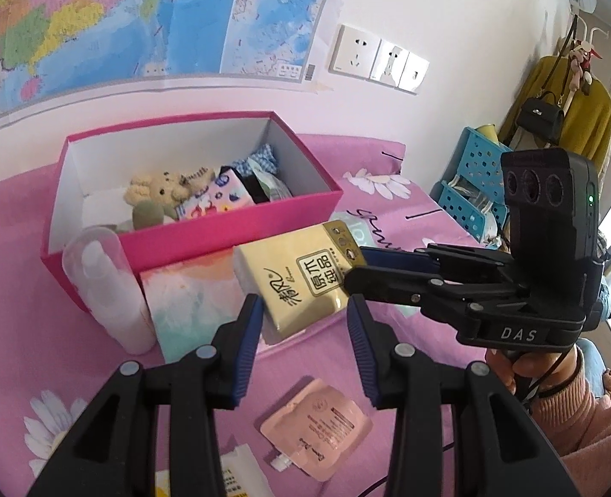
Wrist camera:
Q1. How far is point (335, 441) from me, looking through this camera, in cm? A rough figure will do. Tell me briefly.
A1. Point (335, 441) appears at a camera distance of 17 cm.

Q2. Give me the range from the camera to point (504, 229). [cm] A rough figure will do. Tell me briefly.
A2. Looking through the camera, point (504, 229) is about 88 cm away.

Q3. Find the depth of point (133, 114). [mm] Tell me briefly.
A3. The distance between the lens and point (133, 114) is 260 mm.

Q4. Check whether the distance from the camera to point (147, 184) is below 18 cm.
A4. no

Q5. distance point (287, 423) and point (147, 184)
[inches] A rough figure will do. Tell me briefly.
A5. A string stretched from point (287, 423) to point (147, 184) would measure 12 in.

